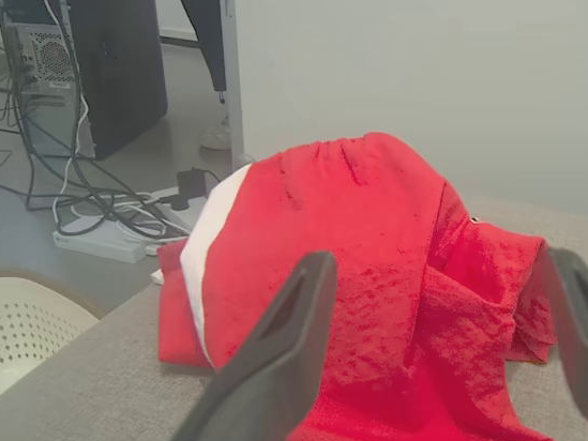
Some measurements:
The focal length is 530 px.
Camera-to-point (46,217) range?
Answer: 135.0 centimetres.
What depth would a depth sensor at the camera report for point (227,204)?
Answer: 33.0 centimetres.
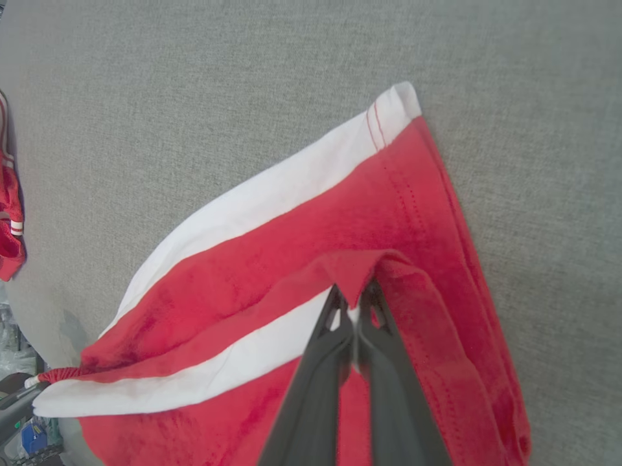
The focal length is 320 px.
Camera-to-point (76,24) range?
Answer: 34.4 centimetres.
What depth would a depth sensor at the camera report for point (403,79)?
Answer: 16.1 centimetres.
